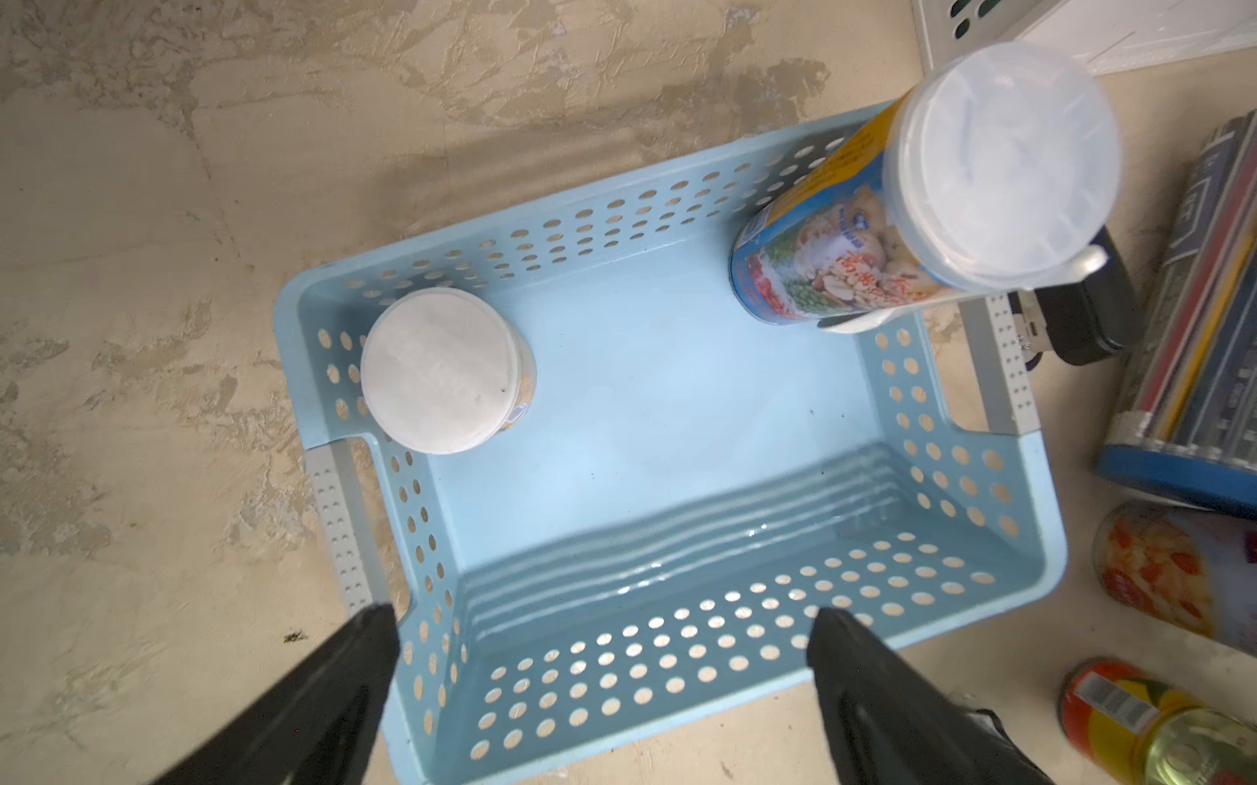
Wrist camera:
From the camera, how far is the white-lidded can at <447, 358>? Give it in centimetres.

18.1 centimetres

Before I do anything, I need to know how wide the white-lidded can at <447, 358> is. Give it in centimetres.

6.6 centimetres

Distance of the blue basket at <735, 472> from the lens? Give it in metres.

0.263 metres

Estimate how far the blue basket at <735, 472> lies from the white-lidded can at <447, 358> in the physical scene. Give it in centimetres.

17.4 centimetres

